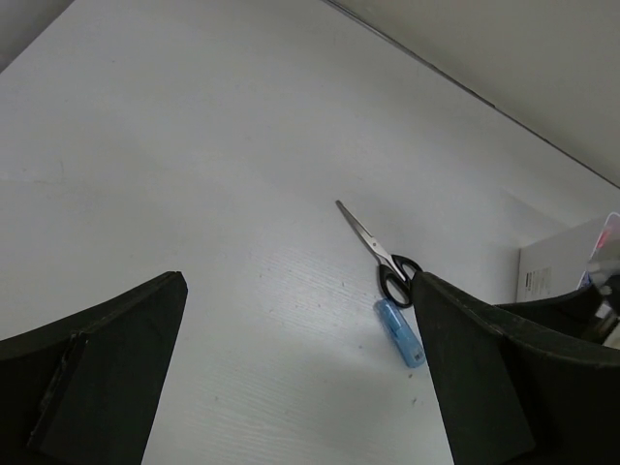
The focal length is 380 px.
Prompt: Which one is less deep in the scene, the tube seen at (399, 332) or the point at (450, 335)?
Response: Closer: the point at (450, 335)

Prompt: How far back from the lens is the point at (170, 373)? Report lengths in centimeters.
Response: 34.6 centimeters from the camera.

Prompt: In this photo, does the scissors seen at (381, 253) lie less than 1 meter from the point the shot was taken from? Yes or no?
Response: Yes.

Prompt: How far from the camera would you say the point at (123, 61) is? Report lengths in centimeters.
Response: That's 42.9 centimeters.

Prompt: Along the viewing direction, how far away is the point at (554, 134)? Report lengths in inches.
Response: Maybe 27.3 inches.

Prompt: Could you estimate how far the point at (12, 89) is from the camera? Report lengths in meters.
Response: The depth is 0.374 meters.

